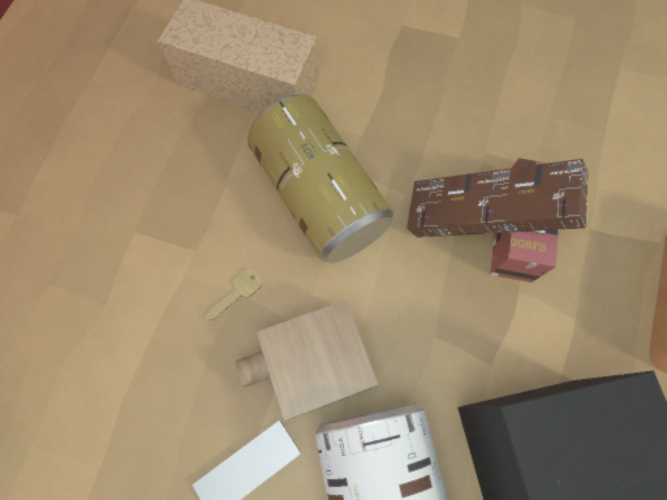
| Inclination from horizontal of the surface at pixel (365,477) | 18 deg |
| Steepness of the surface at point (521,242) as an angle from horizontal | 0 deg |
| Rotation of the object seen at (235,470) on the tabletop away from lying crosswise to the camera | 36 deg |
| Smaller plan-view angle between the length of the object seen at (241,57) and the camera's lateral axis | 21 deg |
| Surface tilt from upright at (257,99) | 0 deg |
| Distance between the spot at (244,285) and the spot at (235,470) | 13 centimeters |
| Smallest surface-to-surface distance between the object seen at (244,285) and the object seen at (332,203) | 5 centimeters |
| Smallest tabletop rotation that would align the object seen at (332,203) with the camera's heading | 31 deg |
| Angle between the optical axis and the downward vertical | 18 deg |
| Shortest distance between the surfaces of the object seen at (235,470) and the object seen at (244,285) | 9 centimeters |
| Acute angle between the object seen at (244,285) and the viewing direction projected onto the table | 48 deg |
